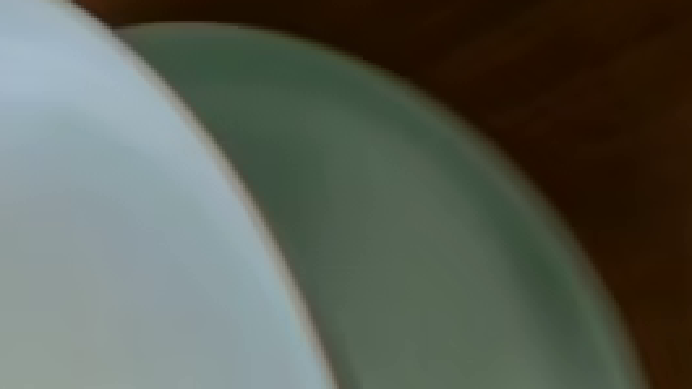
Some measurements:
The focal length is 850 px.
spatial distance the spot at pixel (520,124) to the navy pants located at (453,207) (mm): not visible
the aqua plate located at (484,385) z-depth (mm): 160
the spot at pixel (675,43) observed depth (mm): 154
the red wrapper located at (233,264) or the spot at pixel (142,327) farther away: not visible
the spot at pixel (400,176) camera depth (mm): 167
